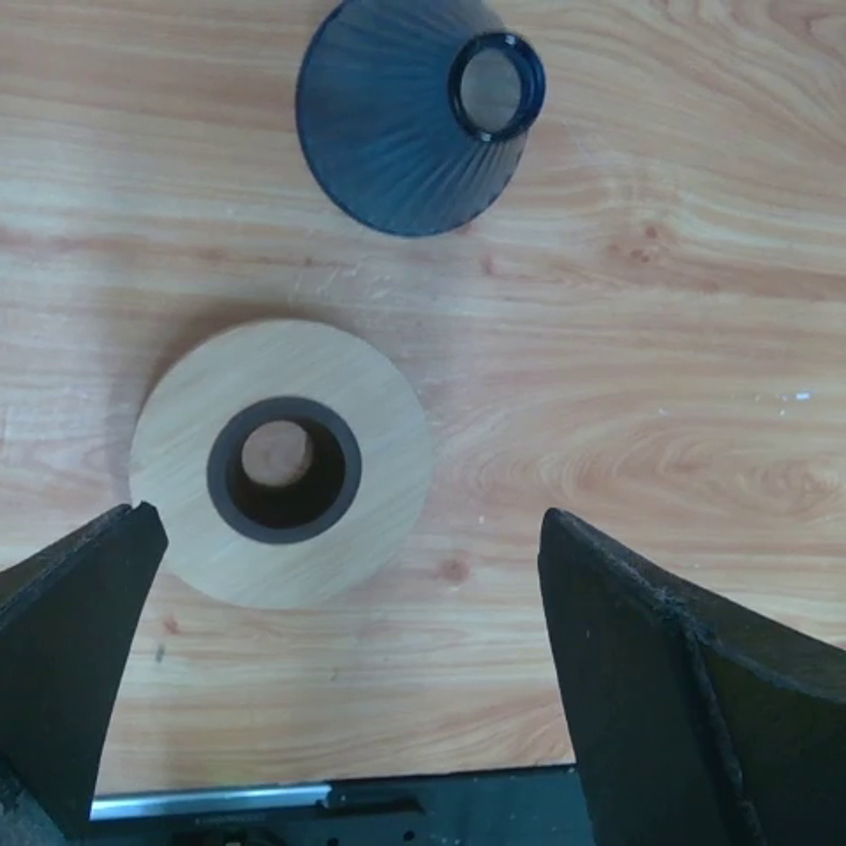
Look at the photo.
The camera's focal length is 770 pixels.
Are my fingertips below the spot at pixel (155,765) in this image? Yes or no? No.
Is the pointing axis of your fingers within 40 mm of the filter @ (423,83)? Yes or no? Yes.
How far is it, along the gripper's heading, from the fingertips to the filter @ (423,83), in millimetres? 153
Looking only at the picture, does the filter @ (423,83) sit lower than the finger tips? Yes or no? No.
